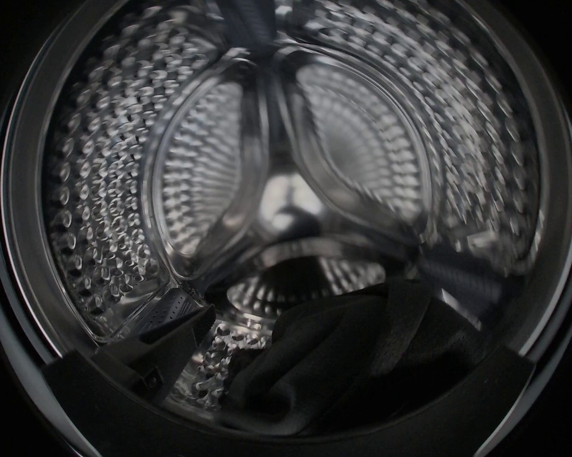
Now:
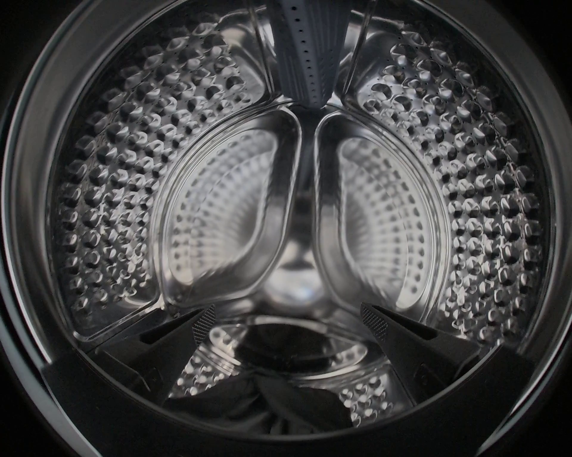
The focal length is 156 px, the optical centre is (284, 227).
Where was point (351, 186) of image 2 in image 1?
[322, 109]
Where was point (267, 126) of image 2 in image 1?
[227, 79]
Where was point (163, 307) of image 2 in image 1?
[176, 285]
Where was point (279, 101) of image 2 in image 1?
[233, 54]
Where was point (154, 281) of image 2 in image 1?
[161, 264]
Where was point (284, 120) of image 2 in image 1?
[242, 69]
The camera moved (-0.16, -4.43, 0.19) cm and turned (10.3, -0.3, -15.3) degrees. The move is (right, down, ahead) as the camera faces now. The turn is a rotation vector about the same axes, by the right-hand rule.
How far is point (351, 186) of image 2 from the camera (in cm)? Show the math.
Same point in image 1: (322, 109)
Lens distortion: too large to triangulate
Depth by eye: about 17.4 cm
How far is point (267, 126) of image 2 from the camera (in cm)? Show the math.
Same point in image 1: (227, 79)
Lens distortion: too large to triangulate
Depth by eye: about 17.5 cm
